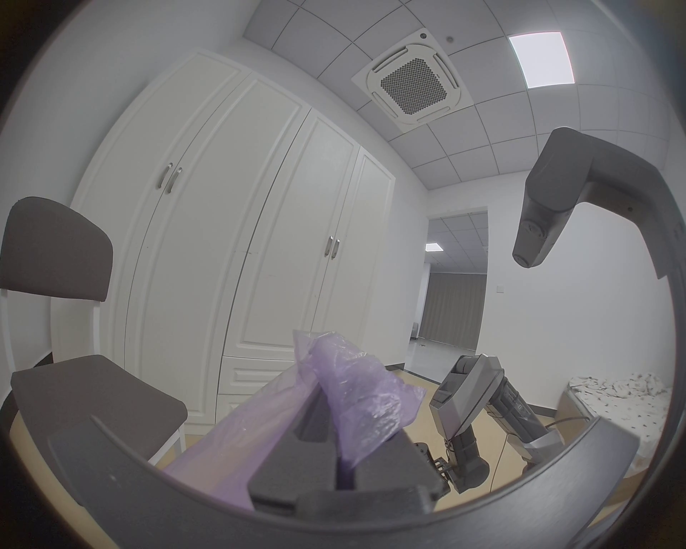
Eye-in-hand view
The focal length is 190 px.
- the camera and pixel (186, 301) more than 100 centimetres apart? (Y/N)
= N
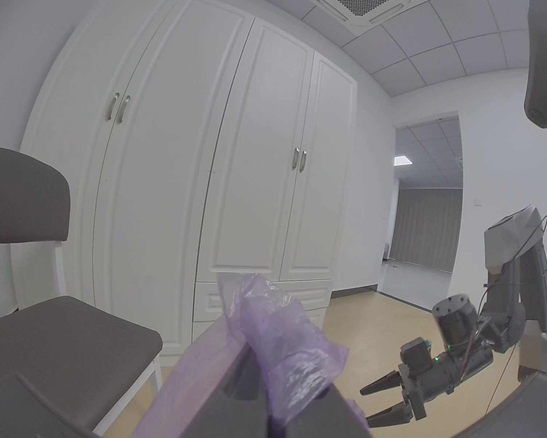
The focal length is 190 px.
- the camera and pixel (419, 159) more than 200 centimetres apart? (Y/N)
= Y
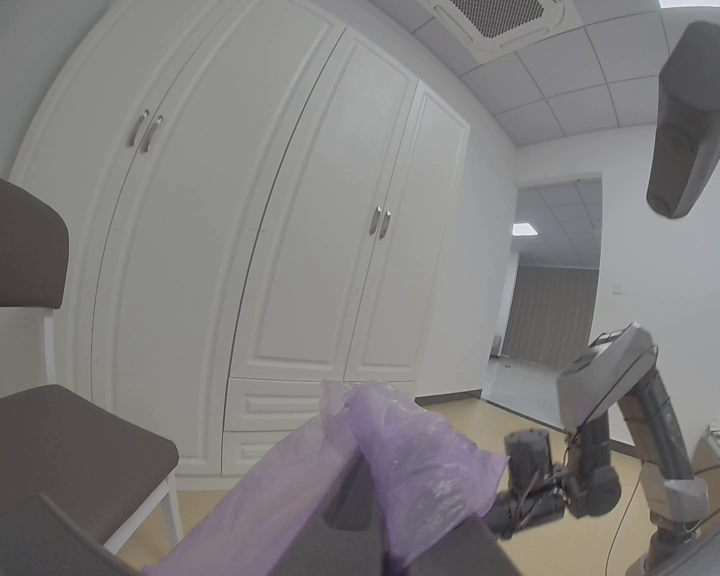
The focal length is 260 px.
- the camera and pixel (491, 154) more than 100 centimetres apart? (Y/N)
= Y
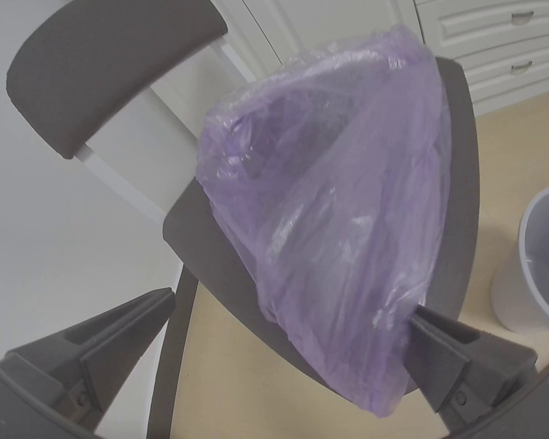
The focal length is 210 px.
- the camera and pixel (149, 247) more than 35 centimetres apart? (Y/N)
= Y
